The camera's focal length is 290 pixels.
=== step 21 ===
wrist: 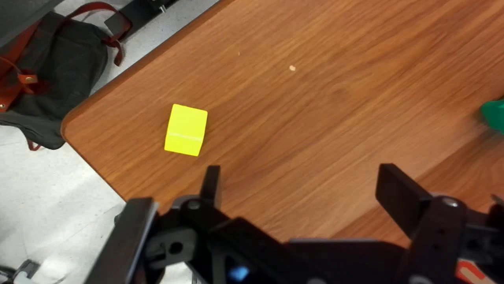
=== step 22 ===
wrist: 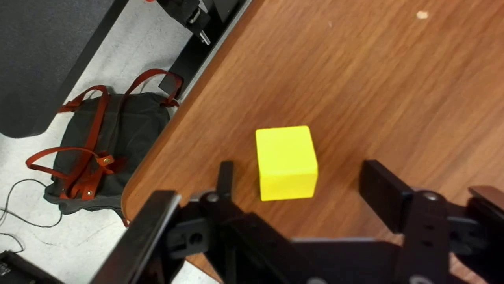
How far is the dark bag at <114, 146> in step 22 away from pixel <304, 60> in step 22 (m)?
0.66 m
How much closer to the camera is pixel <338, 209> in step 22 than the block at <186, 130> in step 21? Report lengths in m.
0.07 m
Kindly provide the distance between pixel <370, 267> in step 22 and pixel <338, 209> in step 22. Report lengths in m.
0.09 m
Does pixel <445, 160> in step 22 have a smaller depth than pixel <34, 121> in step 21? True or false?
true
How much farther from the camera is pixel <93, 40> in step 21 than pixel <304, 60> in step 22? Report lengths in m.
0.57 m
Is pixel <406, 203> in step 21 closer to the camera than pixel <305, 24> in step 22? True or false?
true
